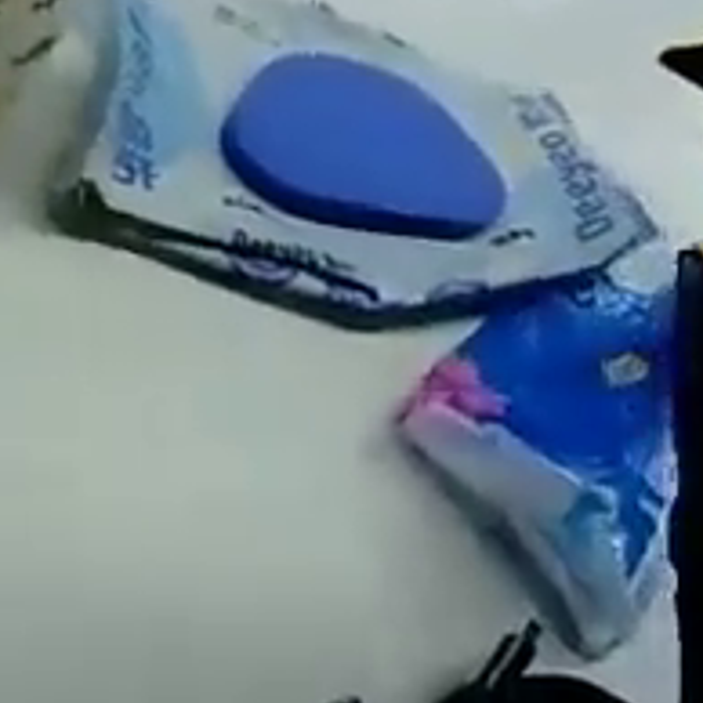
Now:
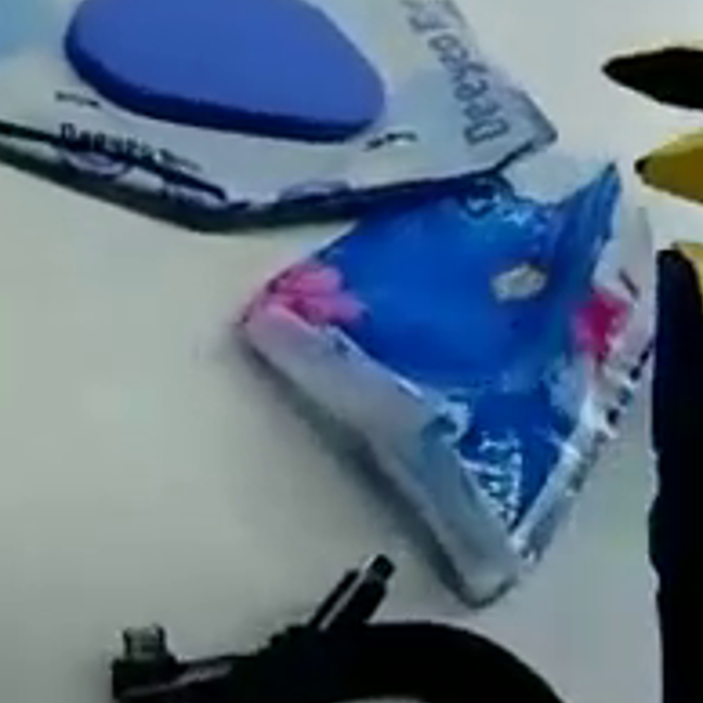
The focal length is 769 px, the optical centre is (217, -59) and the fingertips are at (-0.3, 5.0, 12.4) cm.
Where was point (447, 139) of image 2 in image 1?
[561, 236]
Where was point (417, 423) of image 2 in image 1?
[564, 505]
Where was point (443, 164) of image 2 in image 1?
[560, 261]
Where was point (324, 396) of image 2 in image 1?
[475, 484]
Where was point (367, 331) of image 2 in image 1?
[516, 423]
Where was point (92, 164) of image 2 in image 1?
[262, 271]
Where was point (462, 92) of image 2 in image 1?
[572, 190]
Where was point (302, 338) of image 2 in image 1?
[461, 434]
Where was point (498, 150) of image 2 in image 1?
[605, 247]
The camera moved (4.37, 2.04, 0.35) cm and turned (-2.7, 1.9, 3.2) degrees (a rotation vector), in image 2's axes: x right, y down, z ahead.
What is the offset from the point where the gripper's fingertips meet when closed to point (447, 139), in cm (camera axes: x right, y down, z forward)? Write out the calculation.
Same point in image 1: (561, 236)
Lens distortion: too large to triangulate
Depth by eye ≈ 25.7 cm
Right of the camera ≈ 8.1 cm
Down from the camera ≈ 7.0 cm
From the fingertips = (right, down, depth) - fingertips = (8.1, 7.0, 25.7) - (-0.3, 5.0, 12.4) = (8.4, 2.0, 13.3) cm
Between the fingers? no
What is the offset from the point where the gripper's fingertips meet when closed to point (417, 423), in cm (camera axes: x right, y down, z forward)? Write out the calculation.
Same point in image 1: (564, 505)
Lens distortion: too large to triangulate
Depth by eye ≈ 14.3 cm
Right of the camera ≈ 4.5 cm
Down from the camera ≈ 10.7 cm
From the fingertips = (right, down, depth) - fingertips = (4.5, 10.7, 14.3) - (-0.3, 5.0, 12.4) = (4.8, 5.7, 1.9) cm
Between the fingers? no
